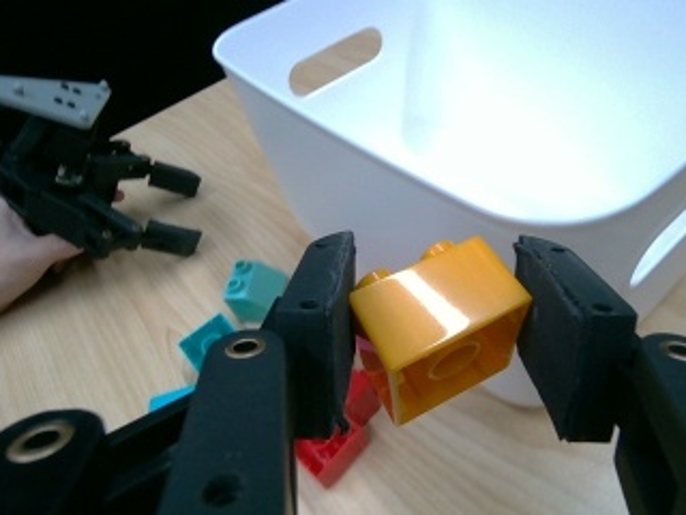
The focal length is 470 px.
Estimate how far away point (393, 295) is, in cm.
9.3
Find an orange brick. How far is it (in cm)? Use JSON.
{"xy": [438, 322], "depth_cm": 8.9}
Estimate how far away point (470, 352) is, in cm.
9.4
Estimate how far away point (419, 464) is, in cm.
23.6
